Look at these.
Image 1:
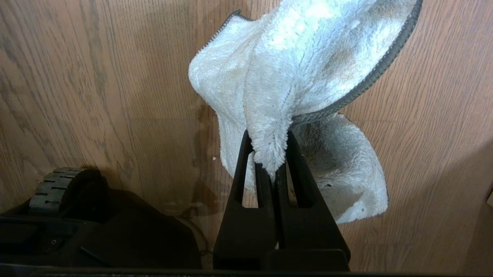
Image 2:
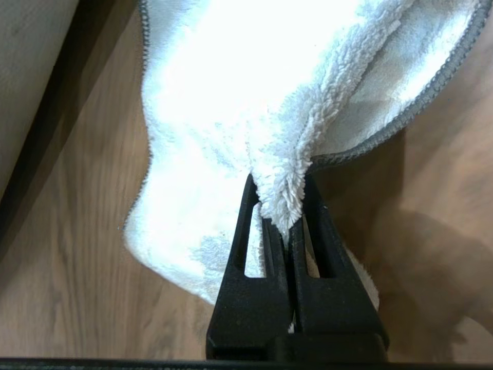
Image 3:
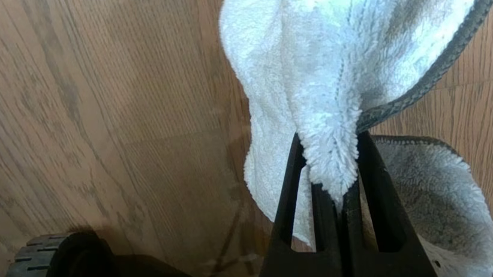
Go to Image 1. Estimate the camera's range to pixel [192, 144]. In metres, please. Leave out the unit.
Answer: 0.499
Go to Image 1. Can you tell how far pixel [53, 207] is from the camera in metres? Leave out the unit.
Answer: 0.409
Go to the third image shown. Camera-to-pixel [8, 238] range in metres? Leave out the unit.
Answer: 0.596
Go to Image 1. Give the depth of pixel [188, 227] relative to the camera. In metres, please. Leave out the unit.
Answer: 0.591
